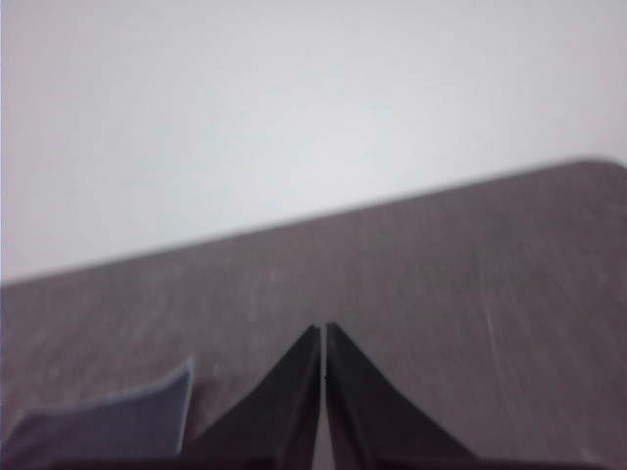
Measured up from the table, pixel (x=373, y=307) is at 0 millimetres.
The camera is 311 millimetres above the table.
